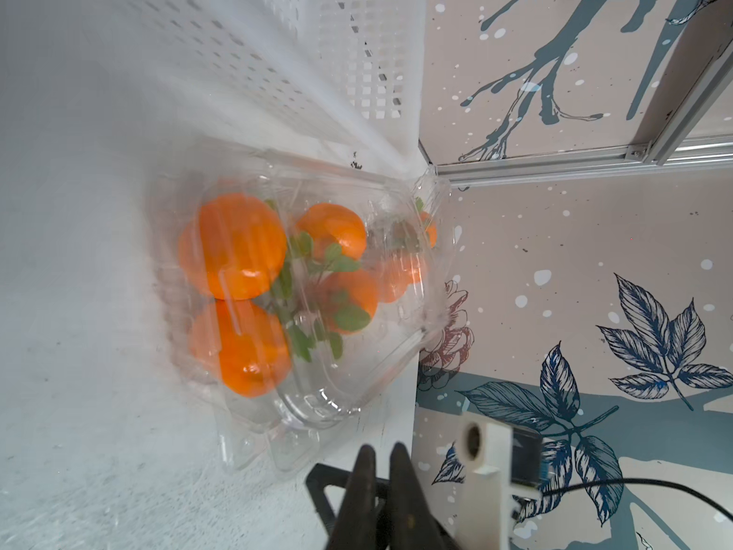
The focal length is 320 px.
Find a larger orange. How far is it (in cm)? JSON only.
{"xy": [237, 232], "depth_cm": 17.7}
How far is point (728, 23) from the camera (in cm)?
36.3
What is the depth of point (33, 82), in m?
0.14
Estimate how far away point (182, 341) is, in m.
0.20
